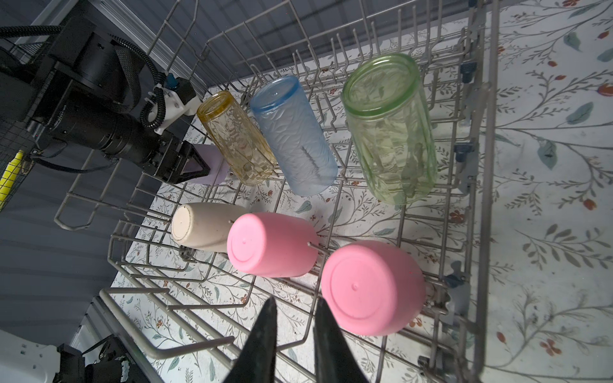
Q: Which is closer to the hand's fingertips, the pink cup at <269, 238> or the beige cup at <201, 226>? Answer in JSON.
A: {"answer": "pink cup"}
